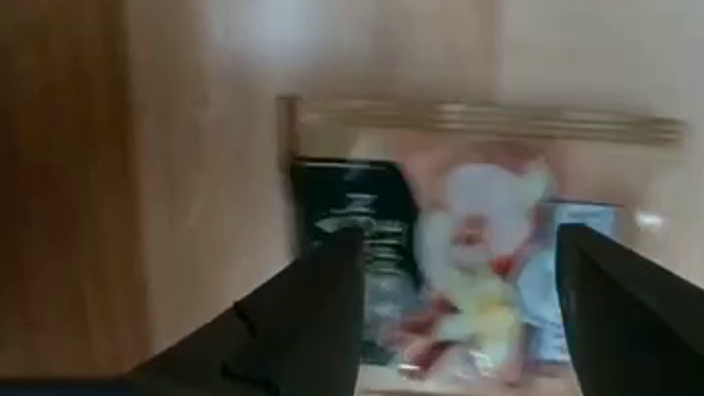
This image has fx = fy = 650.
Prompt: Give the depth of pixel (651, 395) relative to the camera.
A) 3 centimeters
B) 7 centimeters
C) 4 centimeters
Response: B)

Prompt: How far is pixel (480, 271) from where the picture was taken?
A) 7 centimeters
B) 4 centimeters
C) 23 centimeters
D) 12 centimeters
Response: D)

Prompt: Give me the range from the camera to pixel (388, 132).
A) 3 centimeters
B) 2 centimeters
C) 12 centimeters
D) 6 centimeters
Response: C)

Prompt: Tell me the distance from the viewpoint to pixel (661, 303).
A) 4 centimeters
B) 7 centimeters
Response: B)

Prompt: For this image, determine the depth of pixel (587, 64).
A) 12 centimeters
B) 8 centimeters
C) 5 centimeters
D) 17 centimeters
Response: A)

Prompt: Distance, pixel (587, 64) to pixel (480, 271)?
A) 44 centimeters
B) 4 centimeters
C) 9 centimeters
D) 20 centimeters
Response: B)

Prompt: Compute the depth of pixel (470, 323) in camera coordinates.
A) 13 centimeters
B) 9 centimeters
C) 29 centimeters
D) 19 centimeters
Response: A)

Prompt: Give the depth of pixel (28, 339) relative to the camera.
A) 29 centimeters
B) 7 centimeters
C) 14 centimeters
Response: C)

